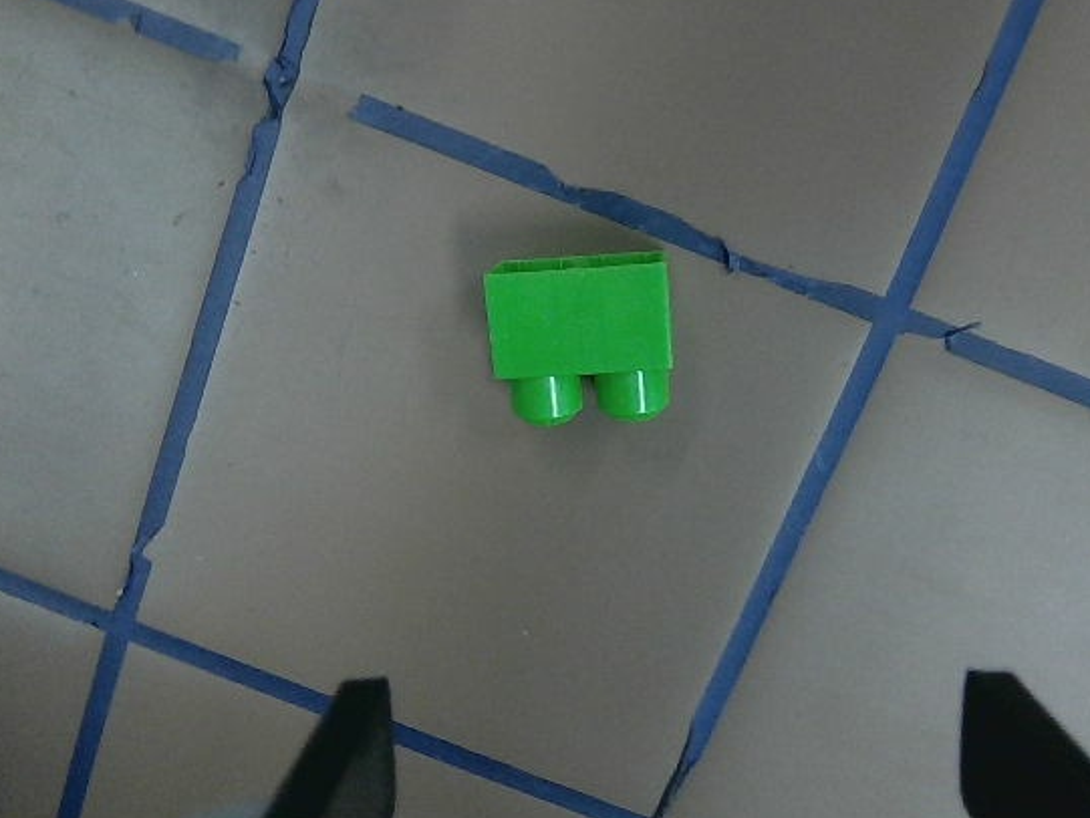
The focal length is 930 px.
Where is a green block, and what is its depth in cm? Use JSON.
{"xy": [569, 319], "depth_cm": 31.8}
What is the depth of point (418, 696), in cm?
38.9
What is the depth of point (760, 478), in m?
0.358
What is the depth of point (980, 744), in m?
0.138
